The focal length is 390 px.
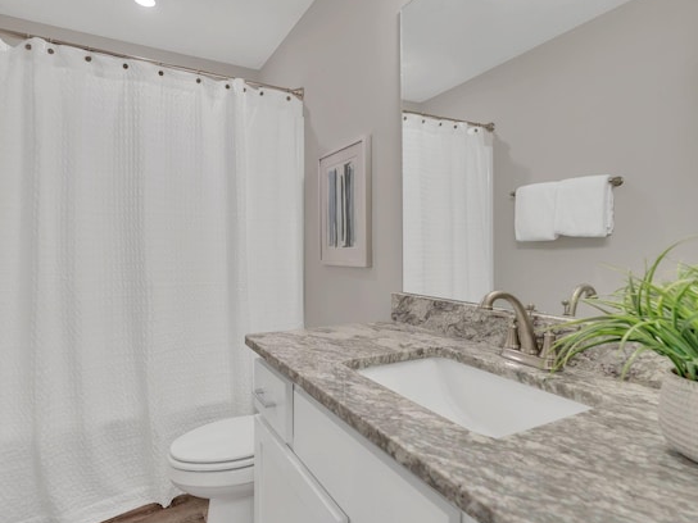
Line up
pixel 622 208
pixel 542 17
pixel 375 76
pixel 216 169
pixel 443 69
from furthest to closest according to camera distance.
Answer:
1. pixel 216 169
2. pixel 375 76
3. pixel 443 69
4. pixel 542 17
5. pixel 622 208

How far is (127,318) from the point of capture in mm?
1764

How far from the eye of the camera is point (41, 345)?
1585 mm

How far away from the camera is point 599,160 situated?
90 cm

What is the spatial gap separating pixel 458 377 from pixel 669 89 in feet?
2.53

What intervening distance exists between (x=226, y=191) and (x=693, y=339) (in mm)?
1868

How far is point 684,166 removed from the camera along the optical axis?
776 mm

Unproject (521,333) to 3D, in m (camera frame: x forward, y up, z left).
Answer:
(0.98, -0.18, -0.42)

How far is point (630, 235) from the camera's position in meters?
0.85

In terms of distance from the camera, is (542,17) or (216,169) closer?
(542,17)

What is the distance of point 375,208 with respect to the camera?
163 centimetres

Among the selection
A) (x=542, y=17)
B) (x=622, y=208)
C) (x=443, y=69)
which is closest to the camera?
(x=622, y=208)

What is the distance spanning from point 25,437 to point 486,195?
2.05 metres

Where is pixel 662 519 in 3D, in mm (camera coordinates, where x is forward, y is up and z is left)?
(412, -261, -315)

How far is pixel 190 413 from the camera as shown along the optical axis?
191cm

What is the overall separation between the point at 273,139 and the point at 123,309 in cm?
117

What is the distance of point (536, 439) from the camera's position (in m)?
0.59

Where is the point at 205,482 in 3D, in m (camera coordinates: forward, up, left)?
(1.36, -0.79, 0.51)

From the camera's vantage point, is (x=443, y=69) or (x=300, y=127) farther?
(x=300, y=127)

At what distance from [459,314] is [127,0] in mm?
2245

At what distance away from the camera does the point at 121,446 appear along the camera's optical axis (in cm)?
177

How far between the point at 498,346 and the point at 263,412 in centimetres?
69

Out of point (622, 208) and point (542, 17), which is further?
point (542, 17)
